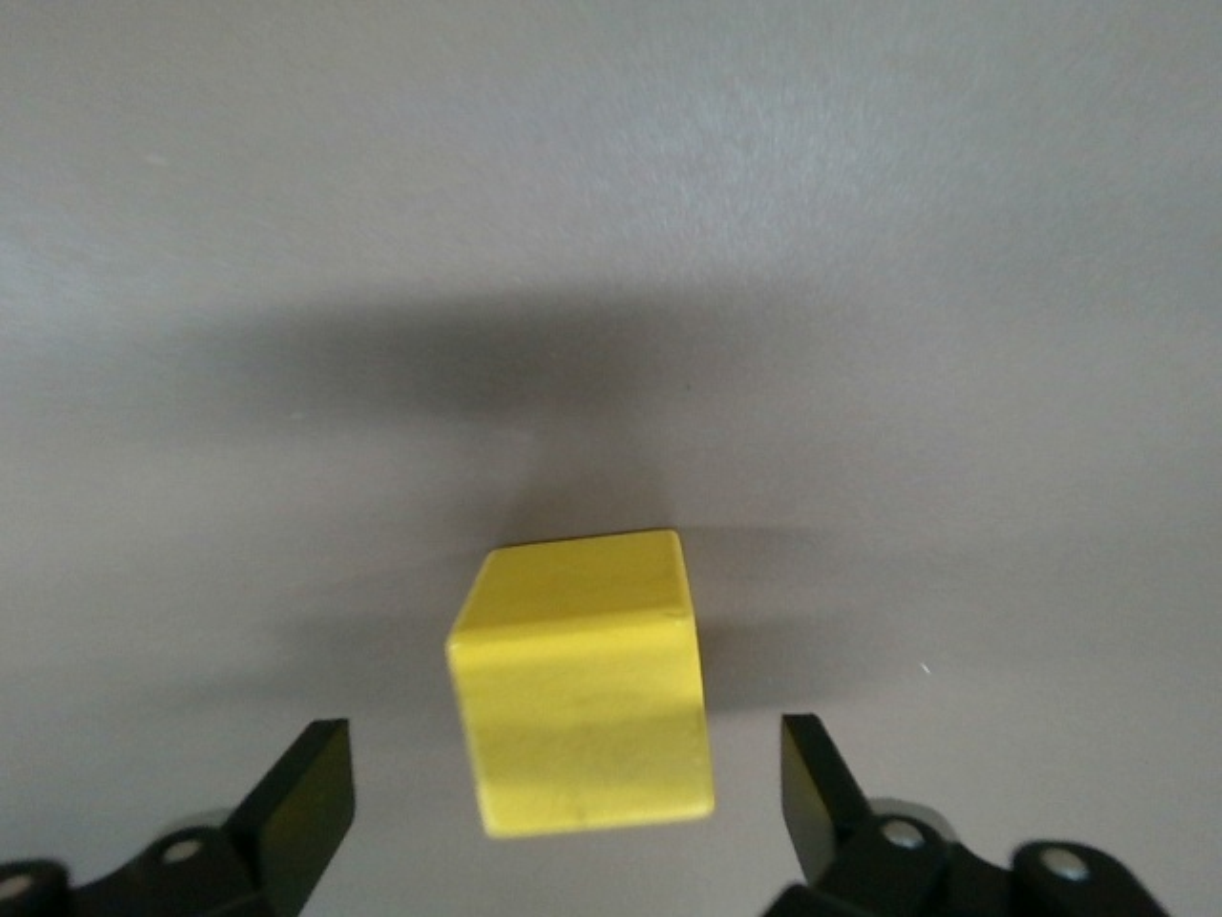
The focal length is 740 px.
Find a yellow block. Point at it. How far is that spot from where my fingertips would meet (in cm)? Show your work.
Where the fingertips would meet: pixel (567, 730), depth: about 16.4 cm
Yellow block: pixel (585, 681), depth: about 15.0 cm
Forward = object depth - fingertip depth = 15.0 - 16.4 = -1.4 cm
Right of the fingertips: about 0.5 cm
Down from the fingertips: about -1.5 cm
Total distance = sqrt(forward^2 + right^2 + down^2) = sqrt((-1.4)^2 + 0.5^2 + (-1.5)^2) = 2.1 cm
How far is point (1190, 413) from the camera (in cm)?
17.8
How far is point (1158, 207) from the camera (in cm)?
16.5
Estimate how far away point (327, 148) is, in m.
0.166
